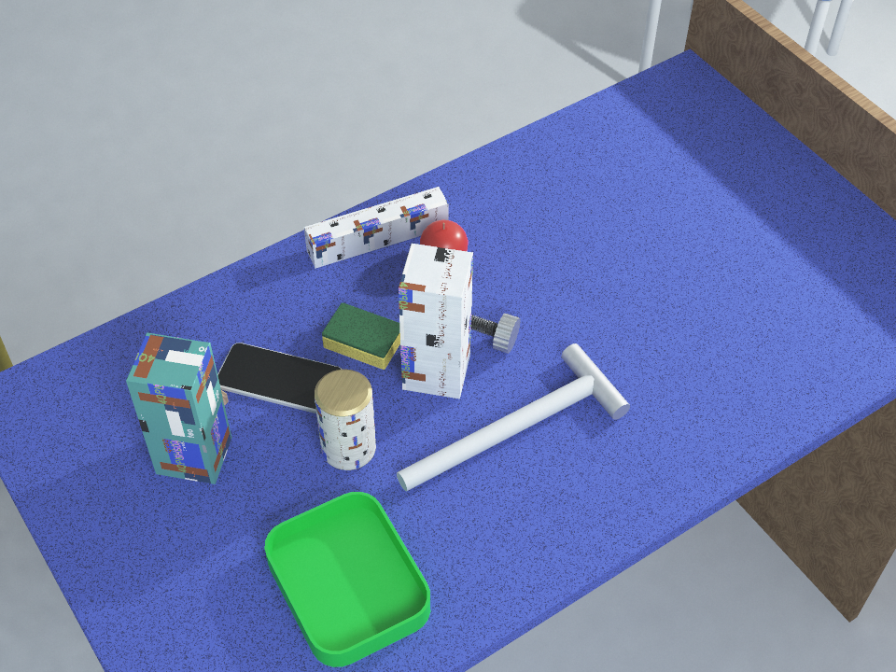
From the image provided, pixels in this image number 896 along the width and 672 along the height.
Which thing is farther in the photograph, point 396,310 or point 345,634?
point 396,310

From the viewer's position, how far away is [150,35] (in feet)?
11.280

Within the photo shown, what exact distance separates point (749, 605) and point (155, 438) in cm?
135.4

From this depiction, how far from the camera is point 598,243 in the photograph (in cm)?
179.3

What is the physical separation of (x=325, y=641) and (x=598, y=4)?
249.7 centimetres

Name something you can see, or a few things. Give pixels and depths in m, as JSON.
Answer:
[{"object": "box", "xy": [180, 407], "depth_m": 1.431}]

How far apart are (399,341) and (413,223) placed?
190mm

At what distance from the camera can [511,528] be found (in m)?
1.516

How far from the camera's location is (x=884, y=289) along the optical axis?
1743mm

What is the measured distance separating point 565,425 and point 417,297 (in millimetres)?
264

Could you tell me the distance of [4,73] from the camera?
3.344 metres

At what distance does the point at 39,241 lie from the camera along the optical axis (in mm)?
2987

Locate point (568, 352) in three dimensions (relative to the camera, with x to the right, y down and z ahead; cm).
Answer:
(15.3, 2.1, 164.5)

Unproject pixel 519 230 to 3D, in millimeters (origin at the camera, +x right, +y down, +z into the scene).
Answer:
(99, -147, 1807)

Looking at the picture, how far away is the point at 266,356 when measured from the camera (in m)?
1.660

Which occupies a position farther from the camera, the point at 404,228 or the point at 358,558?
the point at 404,228

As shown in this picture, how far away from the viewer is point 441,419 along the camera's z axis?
1.611 meters
